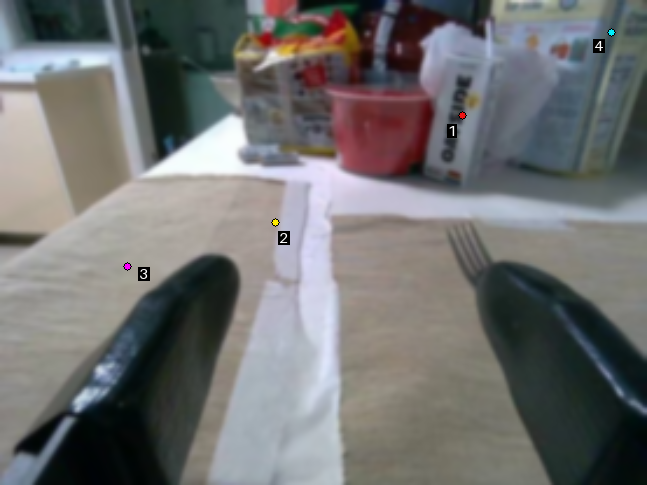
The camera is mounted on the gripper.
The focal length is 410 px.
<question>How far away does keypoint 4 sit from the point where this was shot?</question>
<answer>366 millimetres.</answer>
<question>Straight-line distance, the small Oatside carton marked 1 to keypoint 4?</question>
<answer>About 150 millimetres, straight-line.</answer>
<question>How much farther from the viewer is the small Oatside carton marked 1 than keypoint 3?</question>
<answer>Something like 119 millimetres.</answer>
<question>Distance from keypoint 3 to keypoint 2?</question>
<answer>My estimate is 112 millimetres.</answer>
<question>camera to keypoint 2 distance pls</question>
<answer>The depth is 324 millimetres.</answer>
